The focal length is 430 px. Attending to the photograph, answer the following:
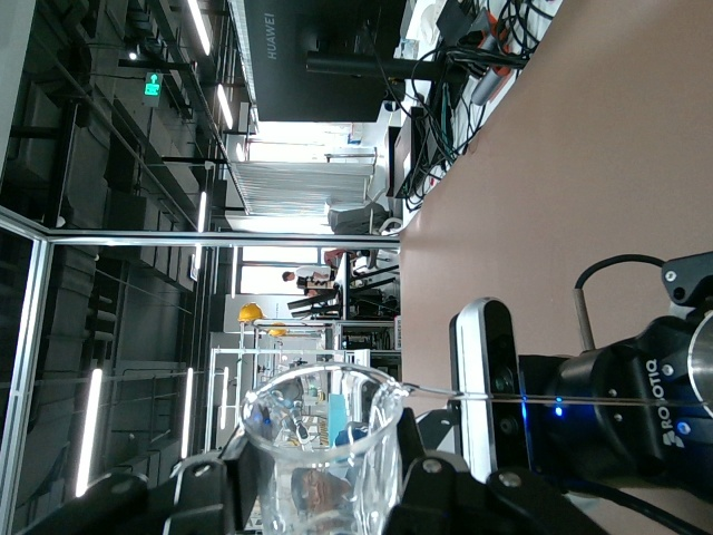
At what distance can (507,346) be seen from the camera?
0.741 ft

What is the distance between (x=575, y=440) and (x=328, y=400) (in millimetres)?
136

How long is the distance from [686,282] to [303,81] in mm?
956

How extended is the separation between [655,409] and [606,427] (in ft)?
0.075

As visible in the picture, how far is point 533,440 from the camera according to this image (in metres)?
0.227

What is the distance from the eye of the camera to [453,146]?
96.8cm

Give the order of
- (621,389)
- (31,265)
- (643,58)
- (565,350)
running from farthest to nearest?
1. (31,265)
2. (565,350)
3. (643,58)
4. (621,389)

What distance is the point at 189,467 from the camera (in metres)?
0.115

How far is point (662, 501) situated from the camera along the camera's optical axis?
0.353 meters

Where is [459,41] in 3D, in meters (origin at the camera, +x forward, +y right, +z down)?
(0.746, 0.175, -0.396)

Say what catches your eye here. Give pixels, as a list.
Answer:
- clear cup (323, 446)

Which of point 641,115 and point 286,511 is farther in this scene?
point 641,115

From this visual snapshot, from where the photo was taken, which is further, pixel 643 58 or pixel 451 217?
pixel 451 217

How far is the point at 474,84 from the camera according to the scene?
2.734 feet

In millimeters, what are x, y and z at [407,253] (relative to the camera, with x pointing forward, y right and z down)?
(1365, 151, -49)

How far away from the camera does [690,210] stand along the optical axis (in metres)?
0.344

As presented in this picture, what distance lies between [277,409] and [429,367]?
0.967m

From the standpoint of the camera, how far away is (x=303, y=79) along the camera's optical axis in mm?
988
